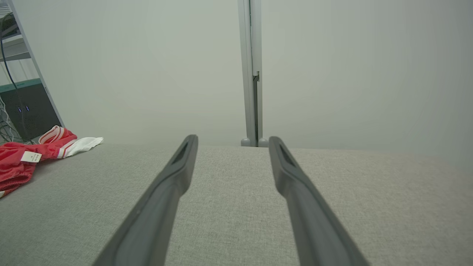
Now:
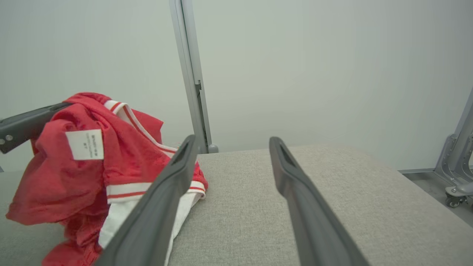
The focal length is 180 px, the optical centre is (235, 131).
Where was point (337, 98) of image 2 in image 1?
[414, 99]
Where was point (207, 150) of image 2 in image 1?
[256, 144]
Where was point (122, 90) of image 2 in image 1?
[183, 79]
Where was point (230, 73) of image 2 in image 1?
[292, 65]
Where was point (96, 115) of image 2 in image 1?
moved
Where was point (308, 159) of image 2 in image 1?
[387, 167]
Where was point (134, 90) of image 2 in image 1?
[194, 79]
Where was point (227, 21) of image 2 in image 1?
[296, 10]
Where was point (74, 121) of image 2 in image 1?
moved
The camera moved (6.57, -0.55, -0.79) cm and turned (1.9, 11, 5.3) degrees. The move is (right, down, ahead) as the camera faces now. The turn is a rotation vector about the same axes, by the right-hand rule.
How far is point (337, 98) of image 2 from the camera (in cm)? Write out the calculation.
Same point in image 1: (414, 99)
Lens distortion: too large to triangulate
Depth ≈ 63.2 cm
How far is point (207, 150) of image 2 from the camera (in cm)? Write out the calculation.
Same point in image 1: (256, 144)
Lens distortion: small
Corrected for the turn = (256, 144) rotated by (-1.9, -11, -5.3) degrees = (223, 150)
Parallax in x = 223 − 207 = 16 px
Pixels from centre = 223 − 235 = -12 px
Depth = (focal length × move right − pixels from centre × move ahead) / parallax = (180 × 6.57 − (-12) × (-0.79)) / 16 = (1182.6 − 9.48) / 16 = 1173.12 / 16 = 73.3 cm
